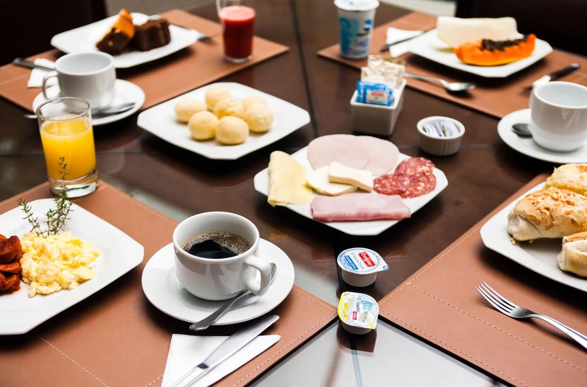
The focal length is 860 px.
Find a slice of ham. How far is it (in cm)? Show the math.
Position in the image: (358, 207)
Edges: (311, 208), (409, 208)
Size in pixels = 409 − 311 = 98 px
True size ≈ 11.0 cm
Distance = focal length × true size / size in pixels = 860 × 11.0 / 98 = 96.5 cm
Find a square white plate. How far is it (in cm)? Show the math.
Position in the image: (353, 226)
Edges: (255, 187), (439, 193)
Size in pixels = √((439 − 255)² + (193 − 187)²) = 184 px
True size ≈ 21.3 cm
Distance = focal length × true size / size in pixels = 860 × 21.3 / 184 = 99.6 cm
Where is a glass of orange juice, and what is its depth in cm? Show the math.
Position in the image: (68, 145)
Edges: (60, 98), (77, 196)
Size in pixels = √((77 − 60)² + (196 − 98)²) = 99 px
True size ≈ 11.9 cm
Distance = focal length × true size / size in pixels = 860 × 11.9 / 99 = 103.4 cm
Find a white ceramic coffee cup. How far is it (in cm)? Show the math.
Position in the image: (220, 269)
Edges: (173, 232), (268, 286)
Size in pixels = √((268 − 173)² + (286 − 232)²) = 109 px
True size ≈ 10.7 cm
Distance = focal length × true size / size in pixels = 860 × 10.7 / 109 = 84.4 cm
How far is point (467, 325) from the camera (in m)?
0.85
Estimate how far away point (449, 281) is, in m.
0.90
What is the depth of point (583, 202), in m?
0.92
